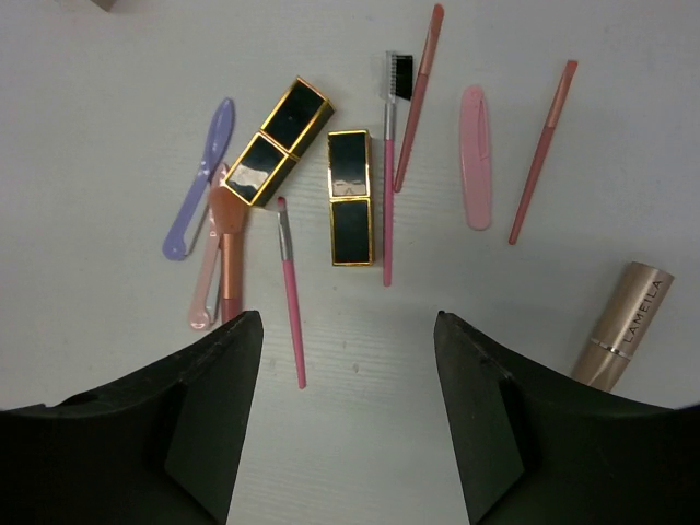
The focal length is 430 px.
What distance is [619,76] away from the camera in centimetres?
22.9

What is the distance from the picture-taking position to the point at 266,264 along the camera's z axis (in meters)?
0.27

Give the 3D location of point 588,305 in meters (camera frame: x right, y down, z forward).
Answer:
(0.137, 0.025, 0.241)

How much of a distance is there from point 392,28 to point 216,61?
107 mm

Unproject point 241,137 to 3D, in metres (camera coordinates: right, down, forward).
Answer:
(-0.064, -0.075, 0.263)

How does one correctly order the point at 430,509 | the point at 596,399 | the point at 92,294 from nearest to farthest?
the point at 596,399 < the point at 430,509 < the point at 92,294

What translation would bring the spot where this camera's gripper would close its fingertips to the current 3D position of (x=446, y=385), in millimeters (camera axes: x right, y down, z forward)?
(31, 18, -16)

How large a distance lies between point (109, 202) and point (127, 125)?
0.05 meters

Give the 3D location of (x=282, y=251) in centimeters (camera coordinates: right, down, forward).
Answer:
(-3.8, -0.6, 26.1)

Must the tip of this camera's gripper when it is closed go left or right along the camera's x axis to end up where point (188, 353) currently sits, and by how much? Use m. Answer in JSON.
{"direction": "left", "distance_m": 0.037}

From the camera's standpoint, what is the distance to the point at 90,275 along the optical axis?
0.28 metres

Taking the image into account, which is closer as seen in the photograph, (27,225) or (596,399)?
(596,399)

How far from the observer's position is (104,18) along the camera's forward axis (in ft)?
0.88

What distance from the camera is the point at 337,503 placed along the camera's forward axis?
0.894 ft

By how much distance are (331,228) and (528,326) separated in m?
0.13

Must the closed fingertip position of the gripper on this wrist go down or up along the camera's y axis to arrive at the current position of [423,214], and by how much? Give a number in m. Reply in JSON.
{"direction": "up", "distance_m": 0.047}

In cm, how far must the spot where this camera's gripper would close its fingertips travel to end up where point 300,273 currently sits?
11.9

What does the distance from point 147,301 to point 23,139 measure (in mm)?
137

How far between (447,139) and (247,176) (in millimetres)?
115

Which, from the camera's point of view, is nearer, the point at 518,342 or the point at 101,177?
the point at 518,342

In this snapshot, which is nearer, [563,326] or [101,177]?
[563,326]

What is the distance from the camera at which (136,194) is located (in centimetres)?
27.5

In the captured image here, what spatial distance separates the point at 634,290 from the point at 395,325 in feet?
0.42

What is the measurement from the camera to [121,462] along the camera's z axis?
2.42 inches

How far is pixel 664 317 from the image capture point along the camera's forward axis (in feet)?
0.77

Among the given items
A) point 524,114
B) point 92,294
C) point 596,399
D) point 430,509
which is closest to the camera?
point 596,399

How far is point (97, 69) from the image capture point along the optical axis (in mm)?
272
